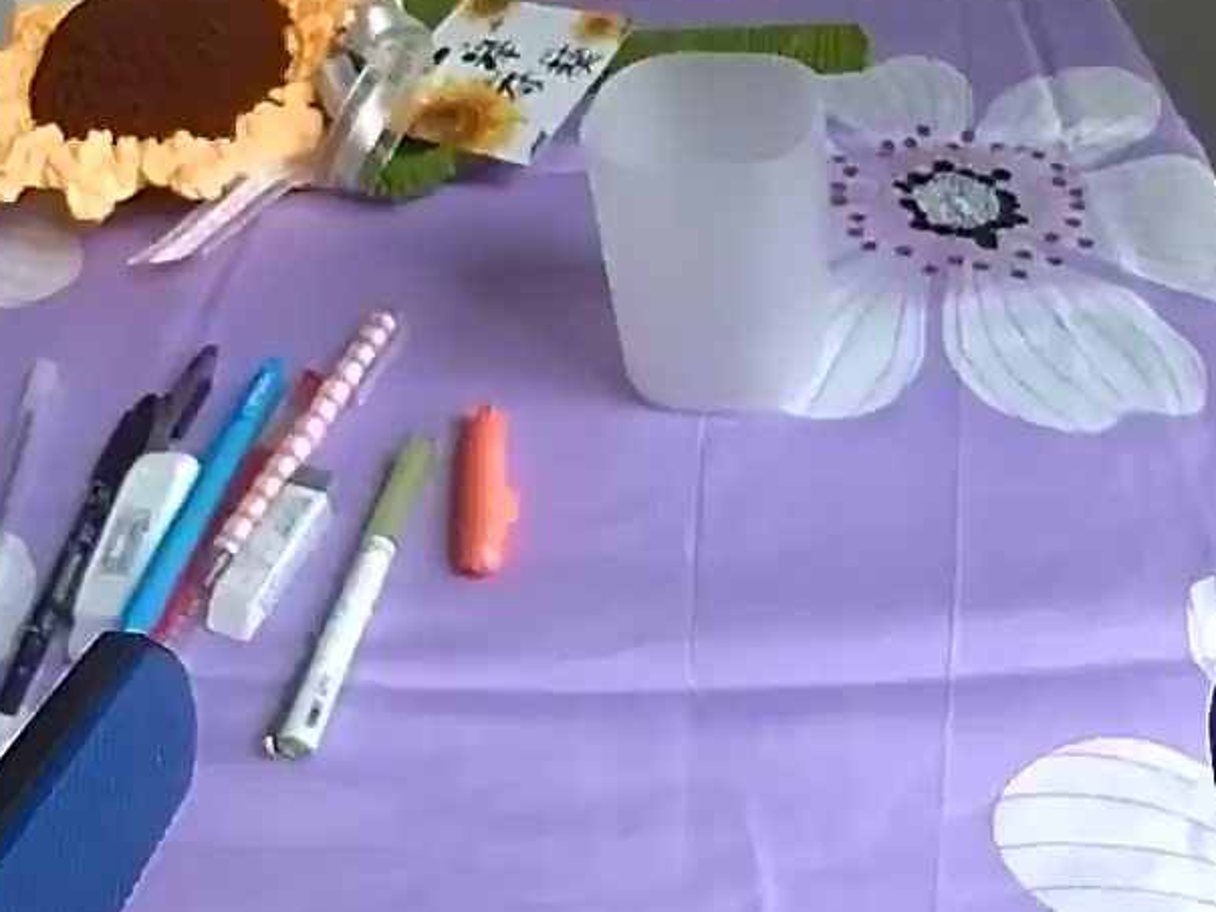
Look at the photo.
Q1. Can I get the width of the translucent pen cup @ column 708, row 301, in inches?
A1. Just about 2.7 inches.

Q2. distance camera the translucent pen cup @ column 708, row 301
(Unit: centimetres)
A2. Around 36.7 centimetres.

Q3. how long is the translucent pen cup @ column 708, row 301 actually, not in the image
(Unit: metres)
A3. close to 0.114 metres

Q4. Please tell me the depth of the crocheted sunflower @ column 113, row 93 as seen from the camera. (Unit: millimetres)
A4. Around 495 millimetres.

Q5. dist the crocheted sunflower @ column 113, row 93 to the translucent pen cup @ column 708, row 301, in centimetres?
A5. Estimated: 30.1 centimetres.

